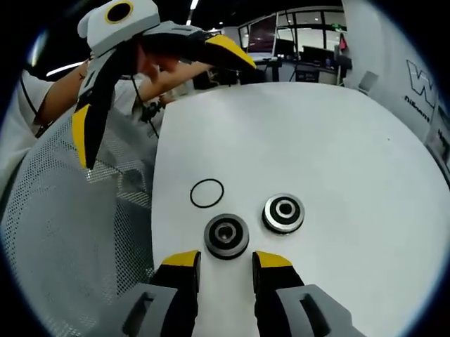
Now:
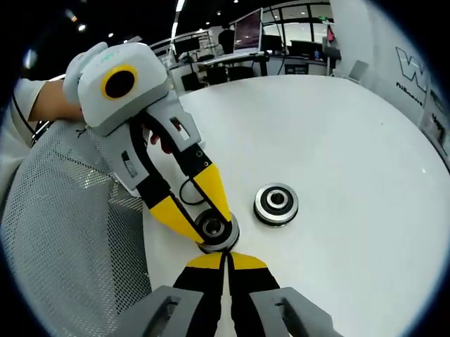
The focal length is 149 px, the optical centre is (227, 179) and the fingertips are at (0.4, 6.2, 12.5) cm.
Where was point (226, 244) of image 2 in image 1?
[237, 249]
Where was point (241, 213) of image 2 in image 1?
[250, 221]
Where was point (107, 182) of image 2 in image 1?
[115, 176]
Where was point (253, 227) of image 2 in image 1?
[261, 234]
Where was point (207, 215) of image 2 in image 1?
[220, 219]
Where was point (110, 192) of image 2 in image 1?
[118, 187]
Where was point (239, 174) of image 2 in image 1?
[249, 182]
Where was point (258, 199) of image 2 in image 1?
[267, 208]
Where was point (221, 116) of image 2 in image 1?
[232, 120]
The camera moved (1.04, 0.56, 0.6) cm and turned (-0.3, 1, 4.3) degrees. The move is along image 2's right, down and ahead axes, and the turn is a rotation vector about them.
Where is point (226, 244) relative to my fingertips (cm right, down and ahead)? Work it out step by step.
In image 1: (237, 249)
Lens distortion: too large to triangulate
Depth by eye ≈ 11.5 cm
Right of the camera ≈ 0.0 cm
Down from the camera ≈ 5.4 cm
From the fingertips = (right, down, depth) − fingertips = (0.0, 5.4, 11.5) − (0.4, 6.2, 12.5) = (-0.4, -0.8, -1.0) cm
Between the fingers? yes
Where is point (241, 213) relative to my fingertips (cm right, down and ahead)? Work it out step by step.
In image 1: (250, 221)
Lens distortion: small
Corrected for the turn = (250, 221) rotated by (0.3, -1, -4.3) degrees = (250, 218)
Parallax in x = 250 − 241 = 9 px, too small to triangulate
Depth by eye ≈ 14.8 cm
Right of the camera ≈ 1.5 cm
Down from the camera ≈ 3.5 cm
From the fingertips = (right, down, depth) − fingertips = (1.5, 3.5, 14.8) − (0.4, 6.2, 12.5) = (1.1, -2.7, 2.3) cm
Between the fingers? no
